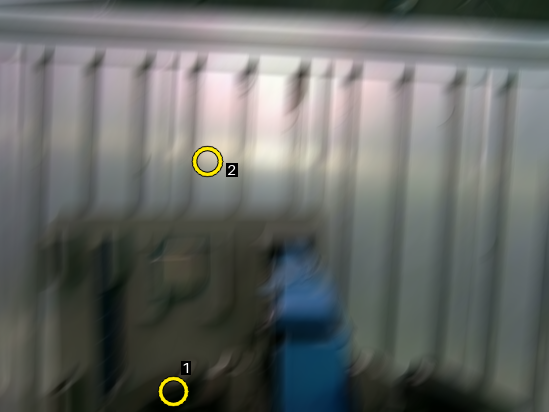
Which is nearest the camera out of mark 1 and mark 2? Mark 1
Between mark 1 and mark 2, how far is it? About 0.190 metres
